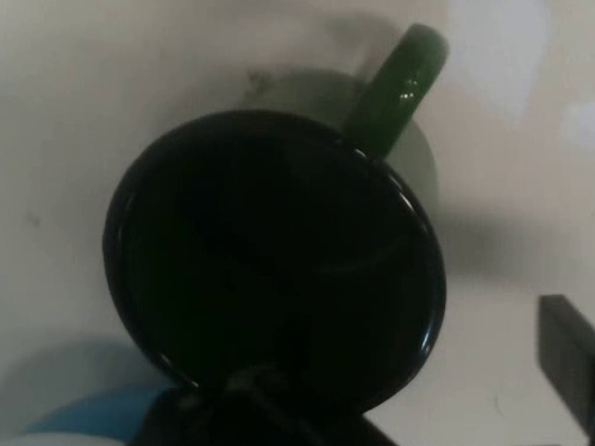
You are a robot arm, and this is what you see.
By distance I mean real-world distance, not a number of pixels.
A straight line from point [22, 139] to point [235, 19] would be 9 cm long.
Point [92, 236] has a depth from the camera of 25 cm.
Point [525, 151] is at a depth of 21 cm.
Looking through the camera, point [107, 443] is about 23 cm away.
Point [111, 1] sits 22 cm from the camera.
